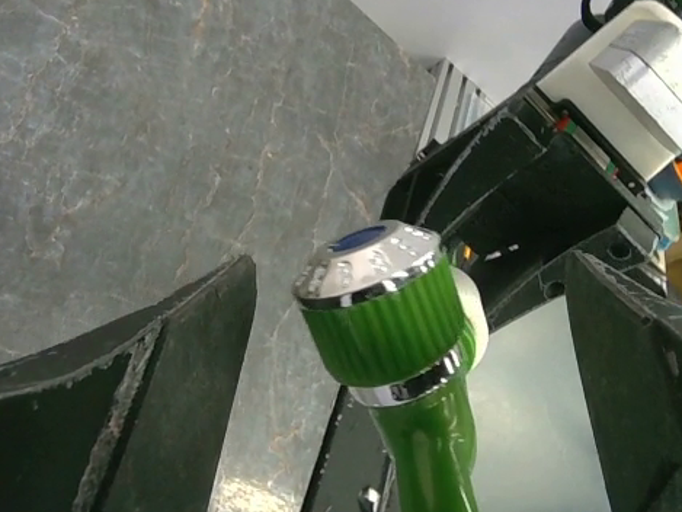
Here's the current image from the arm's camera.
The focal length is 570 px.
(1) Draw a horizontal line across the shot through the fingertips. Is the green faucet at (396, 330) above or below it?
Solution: The green faucet at (396, 330) appears below the fingertips in the shot.
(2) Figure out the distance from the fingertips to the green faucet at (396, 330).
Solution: 30 mm away.
